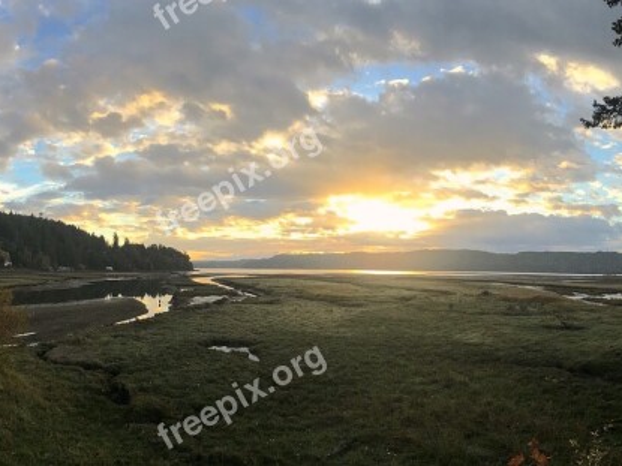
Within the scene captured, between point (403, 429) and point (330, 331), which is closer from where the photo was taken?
point (403, 429)

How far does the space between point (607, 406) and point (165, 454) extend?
15.1 metres

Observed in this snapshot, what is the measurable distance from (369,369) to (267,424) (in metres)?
9.51

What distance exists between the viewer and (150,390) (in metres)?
23.9

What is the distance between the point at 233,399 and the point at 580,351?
19.0 meters

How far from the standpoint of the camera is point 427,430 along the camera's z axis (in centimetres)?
1920

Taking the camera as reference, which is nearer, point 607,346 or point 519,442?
point 519,442

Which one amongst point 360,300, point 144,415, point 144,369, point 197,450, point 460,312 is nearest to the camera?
point 197,450

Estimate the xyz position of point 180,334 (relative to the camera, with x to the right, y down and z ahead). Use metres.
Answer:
(-8.86, 6.88, 40.07)

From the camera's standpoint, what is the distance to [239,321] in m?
49.2

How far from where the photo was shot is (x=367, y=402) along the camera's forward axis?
74.5 ft

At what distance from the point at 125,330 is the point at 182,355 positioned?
11.9 m

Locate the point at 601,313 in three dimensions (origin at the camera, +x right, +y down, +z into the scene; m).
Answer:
(24.97, 6.98, 53.22)

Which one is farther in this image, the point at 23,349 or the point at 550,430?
the point at 23,349

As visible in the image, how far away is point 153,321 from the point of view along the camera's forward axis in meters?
47.8

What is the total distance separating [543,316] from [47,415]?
42946 millimetres

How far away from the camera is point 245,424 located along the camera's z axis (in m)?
20.0

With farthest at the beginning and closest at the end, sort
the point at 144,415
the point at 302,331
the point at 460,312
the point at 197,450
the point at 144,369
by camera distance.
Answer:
the point at 460,312, the point at 302,331, the point at 144,369, the point at 144,415, the point at 197,450

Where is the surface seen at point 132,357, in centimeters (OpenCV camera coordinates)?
(-933, 648, 3077)

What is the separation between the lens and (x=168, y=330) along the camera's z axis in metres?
42.2

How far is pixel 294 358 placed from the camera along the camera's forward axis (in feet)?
104

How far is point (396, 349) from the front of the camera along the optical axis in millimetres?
34192

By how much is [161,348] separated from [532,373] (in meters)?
19.5
